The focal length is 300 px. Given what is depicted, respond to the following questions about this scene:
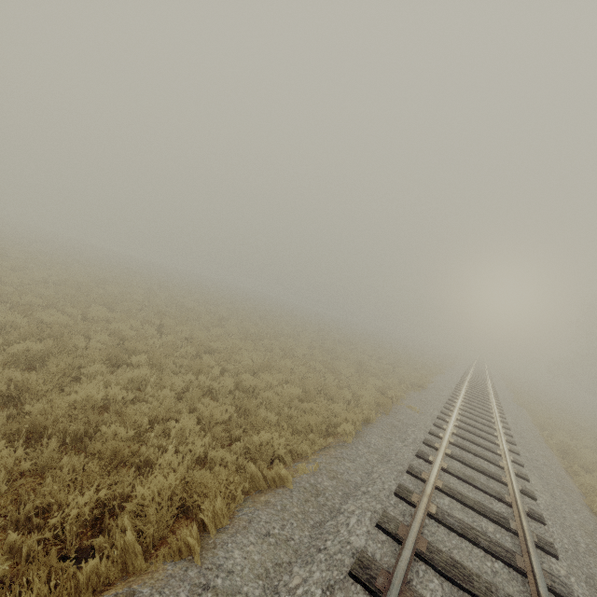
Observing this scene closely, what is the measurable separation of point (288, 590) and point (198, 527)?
1.41 meters

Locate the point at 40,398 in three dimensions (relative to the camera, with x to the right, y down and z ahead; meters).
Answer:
(-4.82, 1.87, 5.58)

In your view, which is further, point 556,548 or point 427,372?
point 427,372

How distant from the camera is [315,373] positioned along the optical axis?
13.2 metres

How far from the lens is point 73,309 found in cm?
1094

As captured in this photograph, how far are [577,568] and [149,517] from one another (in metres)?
6.73

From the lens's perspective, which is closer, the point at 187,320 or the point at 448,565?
the point at 448,565

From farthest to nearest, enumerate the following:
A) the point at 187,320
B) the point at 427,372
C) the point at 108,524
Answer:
the point at 427,372
the point at 187,320
the point at 108,524

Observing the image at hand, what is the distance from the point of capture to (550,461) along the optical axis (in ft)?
34.2

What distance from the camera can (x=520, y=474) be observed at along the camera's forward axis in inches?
308

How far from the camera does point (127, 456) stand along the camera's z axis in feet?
15.2

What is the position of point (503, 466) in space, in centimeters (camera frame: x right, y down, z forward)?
(547, 450, 798)

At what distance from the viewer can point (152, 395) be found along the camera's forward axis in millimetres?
6977

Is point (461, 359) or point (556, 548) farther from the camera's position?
point (461, 359)

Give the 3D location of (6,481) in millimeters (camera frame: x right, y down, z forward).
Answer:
(-3796, 2387, 3887)

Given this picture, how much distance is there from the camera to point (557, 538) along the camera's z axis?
5.50 metres

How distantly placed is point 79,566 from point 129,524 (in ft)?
1.86

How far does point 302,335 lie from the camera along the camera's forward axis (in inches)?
842

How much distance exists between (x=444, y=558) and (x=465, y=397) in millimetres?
13877

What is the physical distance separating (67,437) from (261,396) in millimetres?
4860

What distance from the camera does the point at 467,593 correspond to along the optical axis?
3678 mm

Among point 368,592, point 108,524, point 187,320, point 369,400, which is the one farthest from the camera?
point 187,320
